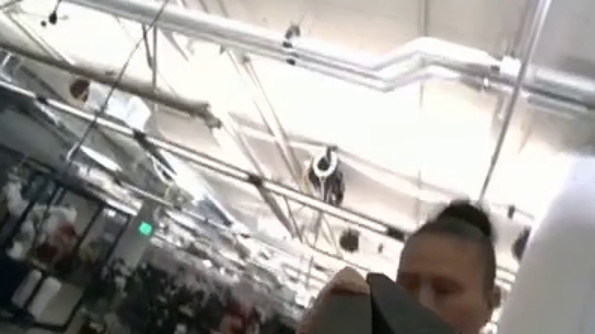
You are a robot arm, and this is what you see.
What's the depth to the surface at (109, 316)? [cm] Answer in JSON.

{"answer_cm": 499.8}

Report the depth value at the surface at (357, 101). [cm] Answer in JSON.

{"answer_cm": 356.9}

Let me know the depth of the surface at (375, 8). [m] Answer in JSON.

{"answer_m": 2.742}

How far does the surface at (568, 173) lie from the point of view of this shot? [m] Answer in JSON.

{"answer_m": 2.554}

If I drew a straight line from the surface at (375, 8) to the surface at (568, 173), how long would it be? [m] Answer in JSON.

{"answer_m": 1.384}

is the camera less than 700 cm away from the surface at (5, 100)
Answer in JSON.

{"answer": true}

